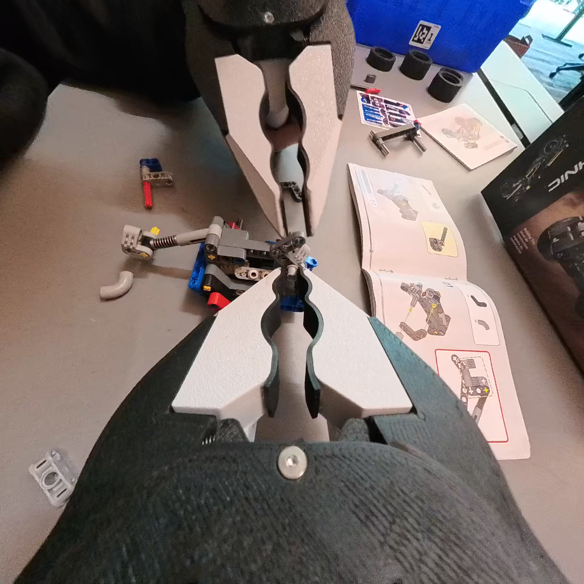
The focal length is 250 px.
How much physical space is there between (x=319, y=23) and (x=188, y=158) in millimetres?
140

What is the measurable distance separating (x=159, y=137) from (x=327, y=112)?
17.1 centimetres

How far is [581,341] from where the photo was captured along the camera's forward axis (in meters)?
0.200

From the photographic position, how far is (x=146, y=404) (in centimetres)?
6.4

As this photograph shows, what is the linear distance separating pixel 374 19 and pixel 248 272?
508 millimetres

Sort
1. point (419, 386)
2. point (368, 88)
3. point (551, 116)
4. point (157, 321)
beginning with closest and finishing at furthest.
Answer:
1. point (419, 386)
2. point (157, 321)
3. point (368, 88)
4. point (551, 116)

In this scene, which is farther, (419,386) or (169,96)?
(169,96)

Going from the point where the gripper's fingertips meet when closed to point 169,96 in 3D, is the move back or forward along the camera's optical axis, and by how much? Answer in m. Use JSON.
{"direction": "forward", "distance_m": 0.094}

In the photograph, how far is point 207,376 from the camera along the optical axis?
0.235 ft

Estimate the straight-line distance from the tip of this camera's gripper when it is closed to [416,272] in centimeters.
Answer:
12.5

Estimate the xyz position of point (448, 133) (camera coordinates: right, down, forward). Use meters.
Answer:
(0.216, -0.219, 0.339)

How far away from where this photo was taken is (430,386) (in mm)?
69

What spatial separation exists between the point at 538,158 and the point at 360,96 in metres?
0.226

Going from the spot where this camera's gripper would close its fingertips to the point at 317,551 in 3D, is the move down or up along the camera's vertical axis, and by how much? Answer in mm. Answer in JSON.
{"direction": "down", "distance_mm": 56}

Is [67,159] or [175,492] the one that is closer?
[175,492]

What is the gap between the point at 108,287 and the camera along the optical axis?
0.490ft

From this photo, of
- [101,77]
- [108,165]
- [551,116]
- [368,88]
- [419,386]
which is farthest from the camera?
[551,116]

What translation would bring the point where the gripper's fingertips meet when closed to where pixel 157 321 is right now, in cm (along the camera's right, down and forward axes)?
(-8.4, 3.3, 0.1)

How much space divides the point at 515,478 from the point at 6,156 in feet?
1.372

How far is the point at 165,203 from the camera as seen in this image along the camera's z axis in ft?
0.635

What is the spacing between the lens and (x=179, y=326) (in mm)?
155

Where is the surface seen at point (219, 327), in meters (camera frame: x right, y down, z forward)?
(-0.027, 0.013, 0.089)

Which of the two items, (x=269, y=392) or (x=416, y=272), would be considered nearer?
(x=269, y=392)

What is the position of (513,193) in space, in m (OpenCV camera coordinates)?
(0.226, -0.100, 0.250)

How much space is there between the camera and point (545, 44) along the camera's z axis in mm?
3218

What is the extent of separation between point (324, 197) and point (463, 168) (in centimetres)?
27.5

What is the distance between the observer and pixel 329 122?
5.43 inches
